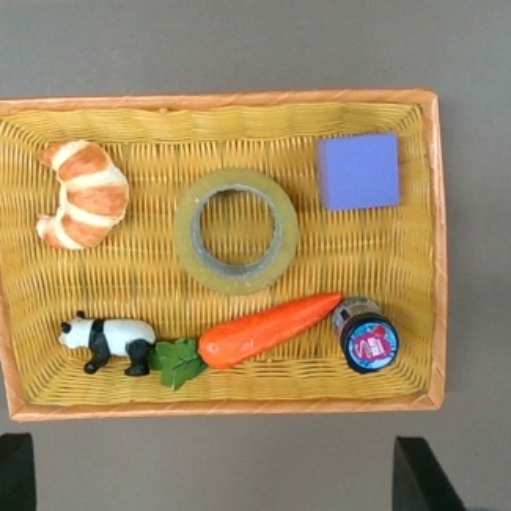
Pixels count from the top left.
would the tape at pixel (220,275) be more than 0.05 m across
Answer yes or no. yes
